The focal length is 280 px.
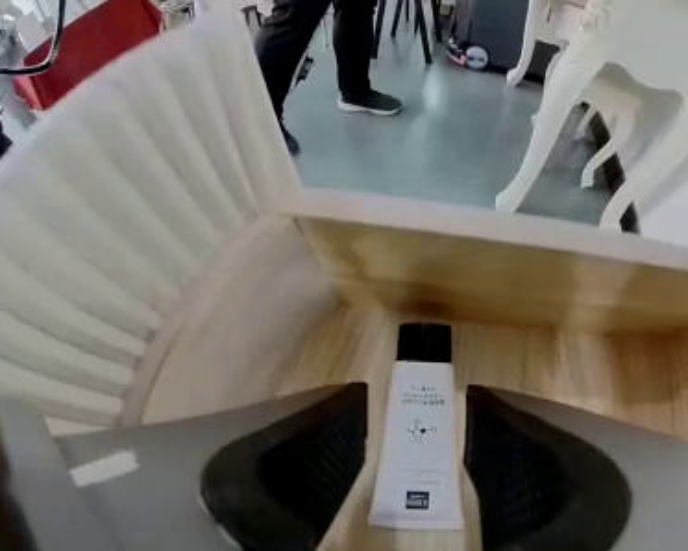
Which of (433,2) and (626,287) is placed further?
(433,2)

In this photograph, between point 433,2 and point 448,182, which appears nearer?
point 448,182

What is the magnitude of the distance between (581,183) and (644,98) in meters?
0.419

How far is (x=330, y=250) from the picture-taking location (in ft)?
0.453

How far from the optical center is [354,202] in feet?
0.375

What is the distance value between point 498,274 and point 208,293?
0.411ft

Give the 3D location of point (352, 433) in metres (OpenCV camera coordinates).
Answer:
(0.001, 0.054, 0.090)

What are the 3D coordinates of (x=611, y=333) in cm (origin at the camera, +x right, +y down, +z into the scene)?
(18.5, 4.6, 13.9)

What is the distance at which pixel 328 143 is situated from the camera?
1.133 metres

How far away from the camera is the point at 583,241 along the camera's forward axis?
8.5 centimetres

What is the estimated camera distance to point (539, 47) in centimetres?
93.5

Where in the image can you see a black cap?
(424, 342)

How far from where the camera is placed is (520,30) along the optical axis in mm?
953

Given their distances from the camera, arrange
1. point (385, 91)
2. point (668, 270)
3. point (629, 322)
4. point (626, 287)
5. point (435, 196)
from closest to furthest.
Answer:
1. point (668, 270)
2. point (626, 287)
3. point (629, 322)
4. point (435, 196)
5. point (385, 91)

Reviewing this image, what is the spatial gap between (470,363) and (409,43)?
2.139m

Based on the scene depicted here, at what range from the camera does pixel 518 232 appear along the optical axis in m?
0.093

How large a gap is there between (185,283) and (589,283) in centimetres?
17.8

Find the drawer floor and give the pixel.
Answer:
(644, 367)

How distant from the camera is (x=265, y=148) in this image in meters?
0.103
